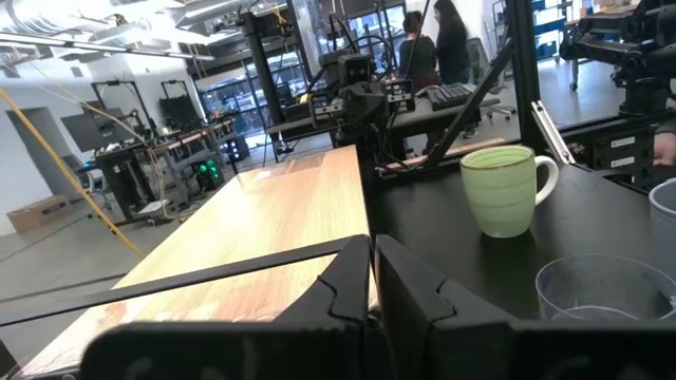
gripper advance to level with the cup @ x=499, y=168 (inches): 11
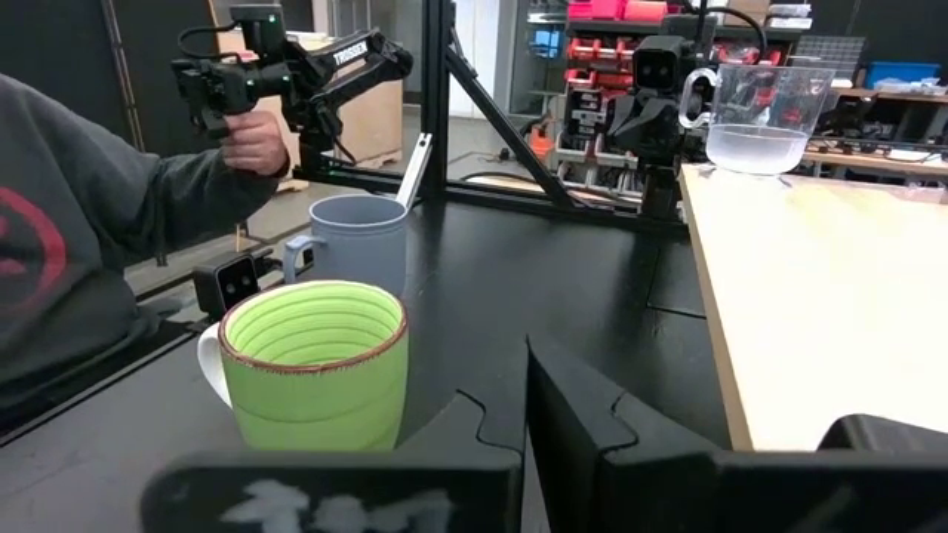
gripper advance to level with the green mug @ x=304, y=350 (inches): 6
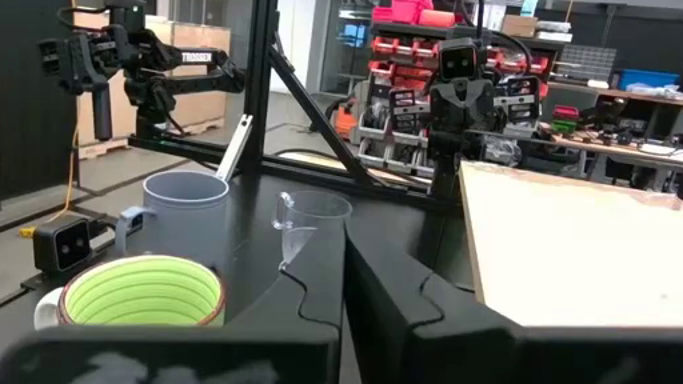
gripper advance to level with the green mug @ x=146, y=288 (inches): 5
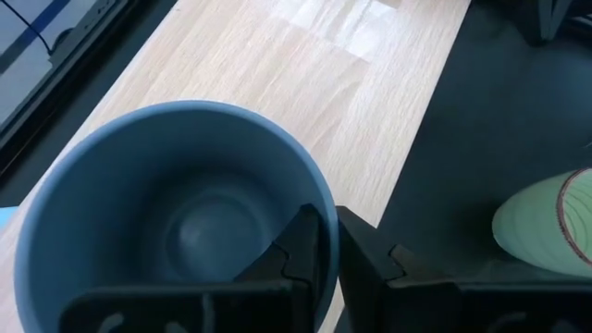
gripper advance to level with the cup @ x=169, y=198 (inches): 1
